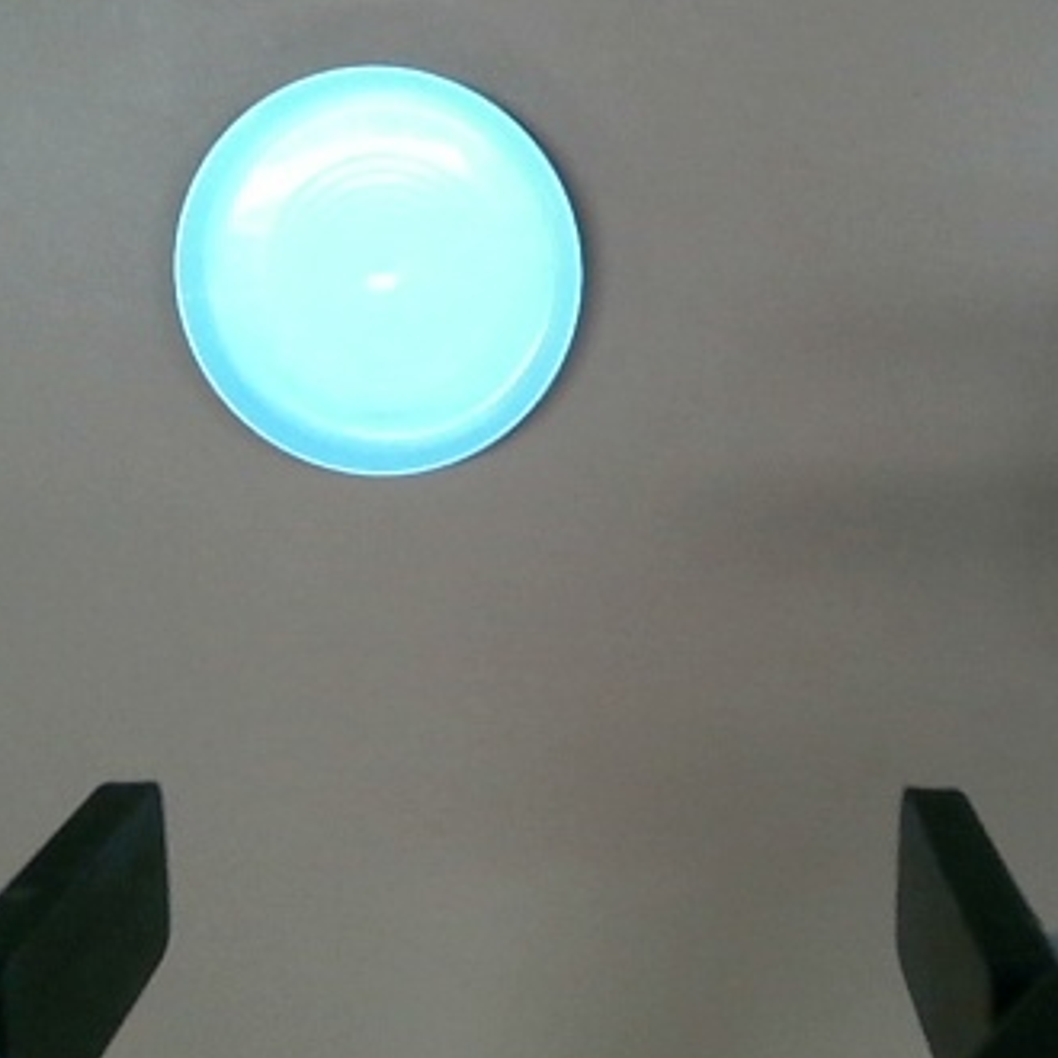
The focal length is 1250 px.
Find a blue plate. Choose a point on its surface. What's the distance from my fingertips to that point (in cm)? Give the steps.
Where the fingertips would meet: at (531, 858), depth: about 16.4 cm
Blue plate: at (376, 261), depth: about 57.8 cm
Ahead = object depth - fingertip depth = 57.8 - 16.4 = 41.4 cm
Right of the fingertips: about -9.8 cm
Down from the fingertips: about -12.2 cm
Total distance = sqrt(ahead^2 + right^2 + down^2) = sqrt(41.4^2 + (-9.8)^2 + (-12.2)^2) = 44.3 cm
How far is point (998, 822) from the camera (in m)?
0.615
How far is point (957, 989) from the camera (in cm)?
12.5
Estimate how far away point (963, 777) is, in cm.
61.2
